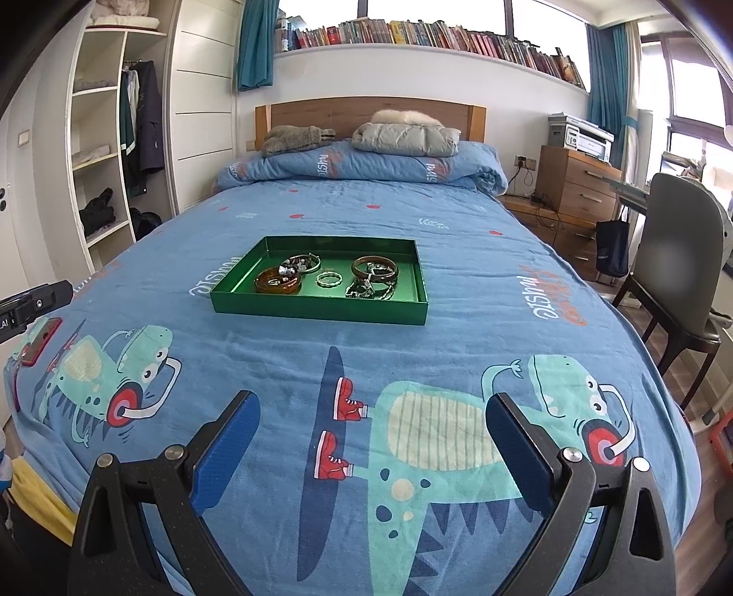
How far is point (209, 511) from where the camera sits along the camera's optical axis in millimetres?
161

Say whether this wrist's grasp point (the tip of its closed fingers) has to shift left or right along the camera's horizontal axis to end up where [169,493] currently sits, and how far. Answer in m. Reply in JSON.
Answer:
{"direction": "left", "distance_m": 0.052}

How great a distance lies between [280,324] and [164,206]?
5.288 ft

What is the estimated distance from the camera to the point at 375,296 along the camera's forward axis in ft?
1.340

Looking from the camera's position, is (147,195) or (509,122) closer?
(147,195)

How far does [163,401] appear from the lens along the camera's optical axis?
9.66 inches

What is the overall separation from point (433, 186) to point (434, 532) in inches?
53.73

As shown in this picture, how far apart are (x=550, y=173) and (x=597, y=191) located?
1.146 feet

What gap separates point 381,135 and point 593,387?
4.491ft

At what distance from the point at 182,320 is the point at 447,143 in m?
1.363

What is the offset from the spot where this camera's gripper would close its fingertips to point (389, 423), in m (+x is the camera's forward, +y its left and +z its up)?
(0.118, -0.014, -0.066)

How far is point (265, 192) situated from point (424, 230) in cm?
79.5

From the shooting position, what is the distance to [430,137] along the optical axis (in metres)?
1.196

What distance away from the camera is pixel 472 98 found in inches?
54.65

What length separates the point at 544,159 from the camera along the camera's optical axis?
1.470m

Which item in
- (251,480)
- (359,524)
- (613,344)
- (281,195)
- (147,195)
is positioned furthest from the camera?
(147,195)

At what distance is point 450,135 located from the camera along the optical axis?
1.191 metres

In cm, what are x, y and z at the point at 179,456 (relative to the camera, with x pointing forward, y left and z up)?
(6.0, 5.7, -4.2)

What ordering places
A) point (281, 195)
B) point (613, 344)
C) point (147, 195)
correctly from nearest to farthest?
point (613, 344) < point (281, 195) < point (147, 195)

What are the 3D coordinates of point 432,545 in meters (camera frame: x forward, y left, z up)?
(0.157, -0.045, -0.176)

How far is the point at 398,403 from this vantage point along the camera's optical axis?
0.868 ft

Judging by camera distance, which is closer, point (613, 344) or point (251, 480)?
point (251, 480)

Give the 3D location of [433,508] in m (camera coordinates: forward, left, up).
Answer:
(0.181, -0.048, -0.155)

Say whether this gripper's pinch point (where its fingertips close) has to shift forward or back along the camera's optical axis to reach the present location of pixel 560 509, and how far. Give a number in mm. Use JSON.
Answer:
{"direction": "back", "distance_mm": 85}

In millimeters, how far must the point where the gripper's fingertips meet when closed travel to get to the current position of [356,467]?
124

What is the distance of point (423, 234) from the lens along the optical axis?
26.04 inches

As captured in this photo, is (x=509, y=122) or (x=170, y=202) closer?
(x=170, y=202)
